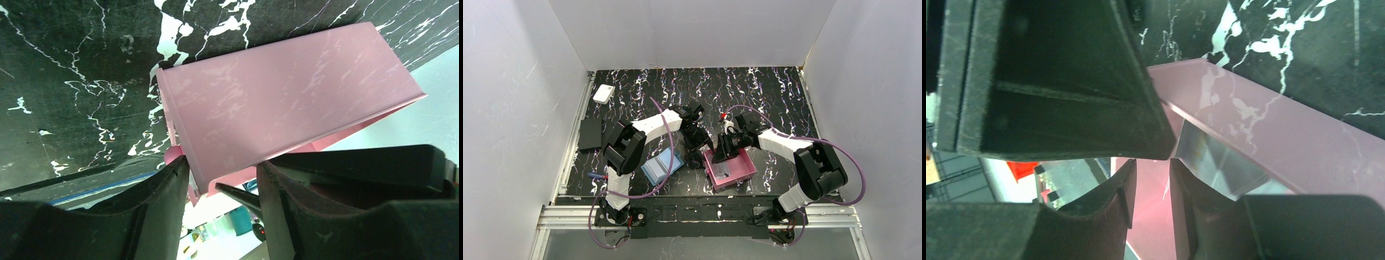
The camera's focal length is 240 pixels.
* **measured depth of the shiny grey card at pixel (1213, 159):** 8 inches
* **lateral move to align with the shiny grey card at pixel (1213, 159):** right 2 inches
